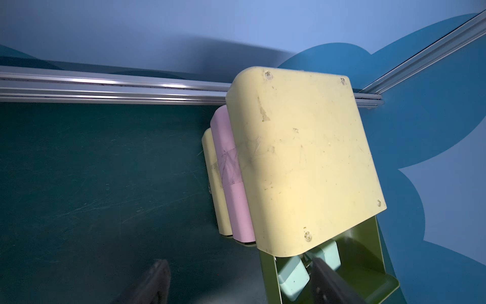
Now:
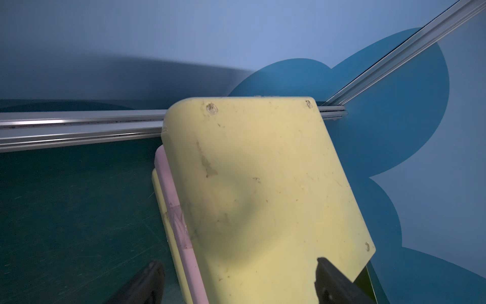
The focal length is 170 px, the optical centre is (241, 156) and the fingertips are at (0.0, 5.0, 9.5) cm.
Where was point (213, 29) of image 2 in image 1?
[267, 14]
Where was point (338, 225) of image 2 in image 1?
[356, 179]
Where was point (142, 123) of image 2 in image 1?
[202, 91]
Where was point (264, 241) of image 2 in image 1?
[297, 171]
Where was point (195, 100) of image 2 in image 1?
[258, 68]
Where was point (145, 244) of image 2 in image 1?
[193, 190]
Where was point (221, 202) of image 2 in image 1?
[271, 139]
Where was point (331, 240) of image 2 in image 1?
[348, 187]
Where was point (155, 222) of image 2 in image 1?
[201, 174]
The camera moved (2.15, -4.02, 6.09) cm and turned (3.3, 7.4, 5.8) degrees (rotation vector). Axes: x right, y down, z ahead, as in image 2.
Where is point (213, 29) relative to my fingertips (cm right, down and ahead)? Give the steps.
In image 1: (267, 14)
Lens distortion: small, but non-square pixels can throw off triangulation
Depth ≈ 22.4 cm
Right of the camera ≈ -3.8 cm
Down from the camera ≈ -15.7 cm
Offset = (right, down, depth) - fingertips = (-3.8, -15.7, 22.4) - (0.0, 5.0, 9.5) = (-3.8, -20.7, 12.9) cm
Between the fingers? no
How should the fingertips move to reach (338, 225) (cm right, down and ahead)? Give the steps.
In image 1: (356, 179)
Lens distortion: small
Corrected for the turn = (356, 179) rotated by (-3.3, -7.4, -5.8) degrees = (329, 177)
Parallax in y = 177 - 225 = -48 px
Pixels from centre = 177 - 156 = 21 px
Depth = (focal length * move down - pixels from centre * move ahead) / parallax = (170 * (-4.02) - 21 * 6.09) / (-48) = (-683.4 - 127.89) / (-48) = -811.29 / (-48) = 16.9 cm
Right of the camera ≈ 9.7 cm
Down from the camera ≈ 6.4 cm
Offset = (right, down, depth) - fingertips = (9.7, 6.4, 16.9) - (0.0, 5.0, 9.5) = (9.7, 1.4, 7.4) cm
Between the fingers? no
